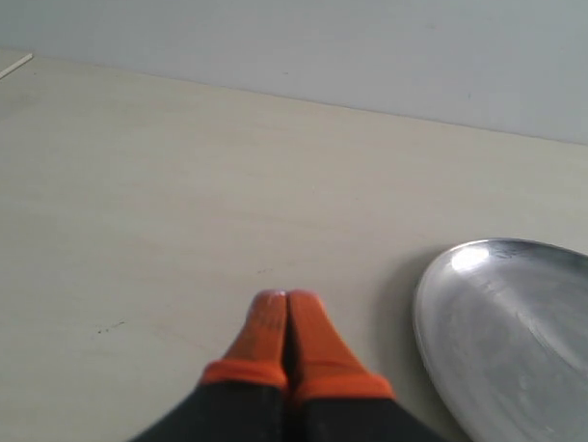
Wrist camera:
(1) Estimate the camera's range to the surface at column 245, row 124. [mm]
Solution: About 573 mm from the camera.
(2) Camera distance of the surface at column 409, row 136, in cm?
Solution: The surface at column 409, row 136 sits about 61.7 cm away.
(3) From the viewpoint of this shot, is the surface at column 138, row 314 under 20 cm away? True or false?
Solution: False.
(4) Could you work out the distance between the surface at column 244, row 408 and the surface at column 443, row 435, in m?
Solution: Just about 0.266 m.
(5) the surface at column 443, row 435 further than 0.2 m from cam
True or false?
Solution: True.
